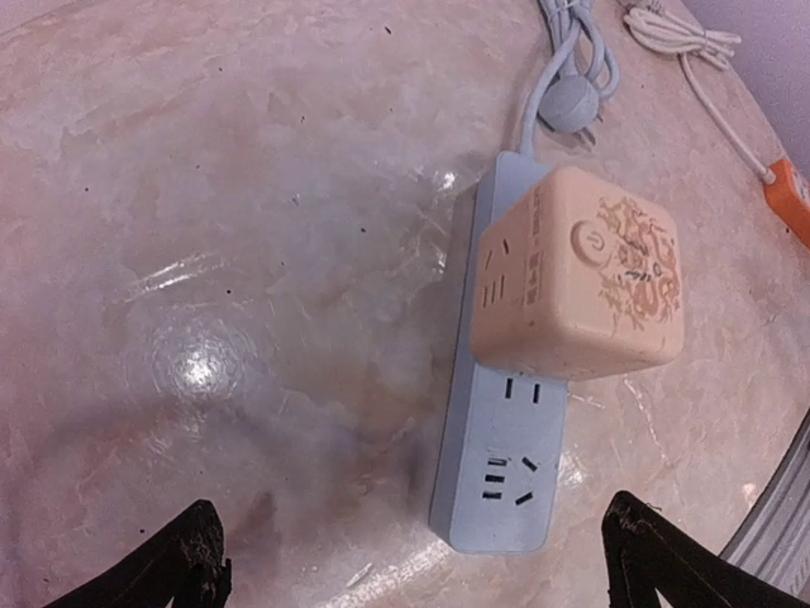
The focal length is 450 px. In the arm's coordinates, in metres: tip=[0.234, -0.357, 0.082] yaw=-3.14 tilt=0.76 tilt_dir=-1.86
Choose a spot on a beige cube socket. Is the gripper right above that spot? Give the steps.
Beige cube socket: at (580, 284)
Spot straight below the gripper: (358, 483)
Error right in the picture ~ 0.047 m
Error up in the picture ~ 0.059 m
Picture right, in the arm's axes = (cos(yaw), sin(yaw)) = (cos(-3.14), sin(-3.14)) = (-1.000, -0.002)
Picture up, in the arm's axes = (-sin(yaw), cos(yaw)) = (0.002, -1.000)
Move = error right * picture right + error up * picture up = 0.047 * (-1.000, -0.002) + 0.059 * (0.002, -1.000) = (-0.047, -0.059) m
New position = tip + move = (0.234, -0.357) + (-0.047, -0.059) = (0.187, -0.416) m
Distance to move = sqrt((-0.047)**2 + (-0.059)**2) = 0.075 m
Lined up (within 0.02 m)? 0.075 >= 0.02, so no
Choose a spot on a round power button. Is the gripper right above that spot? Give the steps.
Round power button: at (589, 241)
Spot straight below the gripper: (358, 483)
Error right in the picture ~ 0.050 m
Error up in the picture ~ 0.071 m
Picture right, in the arm's axes = (cos(yaw), sin(yaw)) = (cos(-3.14), sin(-3.14)) = (-1.000, -0.002)
Picture up, in the arm's axes = (-sin(yaw), cos(yaw)) = (0.002, -1.000)
Move = error right * picture right + error up * picture up = 0.050 * (-1.000, -0.002) + 0.071 * (0.002, -1.000) = (-0.050, -0.071) m
New position = tip + move = (0.234, -0.357) + (-0.050, -0.071) = (0.184, -0.428) m
Distance to move = sqrt((-0.050)**2 + (-0.071)**2) = 0.087 m
Lined up (within 0.02 m)? 0.087 >= 0.02, so no
